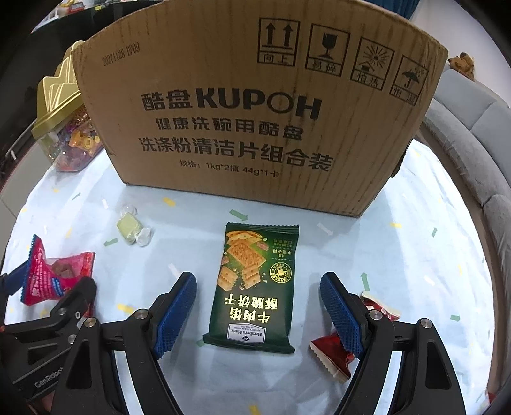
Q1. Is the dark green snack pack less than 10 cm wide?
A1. yes

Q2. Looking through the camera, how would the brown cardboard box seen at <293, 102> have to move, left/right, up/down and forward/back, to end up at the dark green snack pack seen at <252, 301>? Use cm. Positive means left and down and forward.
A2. (2.0, 10.3, 2.2)

